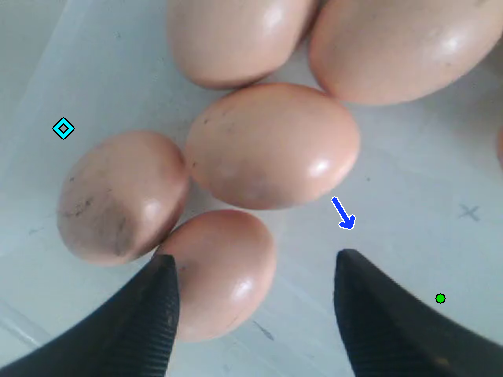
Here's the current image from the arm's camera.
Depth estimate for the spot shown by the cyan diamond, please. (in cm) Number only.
17.5
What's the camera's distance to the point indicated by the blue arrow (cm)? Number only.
16.7
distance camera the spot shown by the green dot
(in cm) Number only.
16.9
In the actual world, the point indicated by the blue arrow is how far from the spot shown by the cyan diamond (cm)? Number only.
13.4
